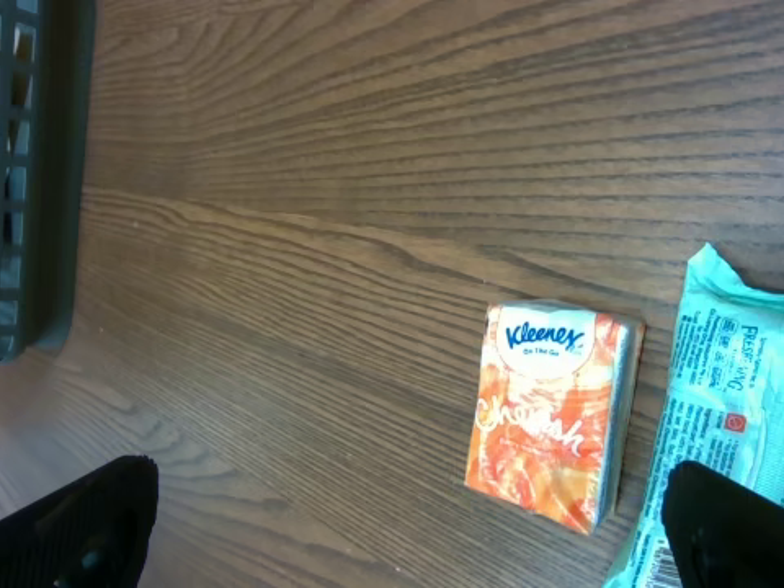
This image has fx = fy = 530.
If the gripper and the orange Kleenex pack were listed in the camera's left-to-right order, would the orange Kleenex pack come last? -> yes
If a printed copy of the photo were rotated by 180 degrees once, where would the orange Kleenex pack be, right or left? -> left
